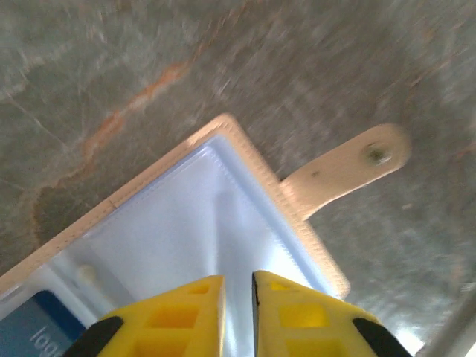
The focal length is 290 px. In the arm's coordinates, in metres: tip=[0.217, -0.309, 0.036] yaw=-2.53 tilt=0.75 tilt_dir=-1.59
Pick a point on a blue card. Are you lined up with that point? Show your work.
Blue card: pixel (37, 330)
Going straight down, the gripper lands at: (213, 276)
Gap right in the image ≈ -0.056 m
Gap up in the image ≈ -0.010 m
Image right, in the arm's axes = (cos(yaw), sin(yaw)) = (cos(-2.53), sin(-2.53)) = (-0.819, -0.574)
Image up, in the arm's axes = (-sin(yaw), cos(yaw)) = (0.574, -0.819)
Move = gap right × image right + gap up × image up = -0.056 × (-0.819, -0.574) + (-0.010) × (0.574, -0.819) = (0.040, 0.040) m
New position = tip + move = (0.217, -0.309) + (0.040, 0.040) = (0.257, -0.269) m
Distance to move = √(0.040² + 0.040²) = 0.057 m
Lined up (within 0.02 m)? 0.057 ≥ 0.02, so no
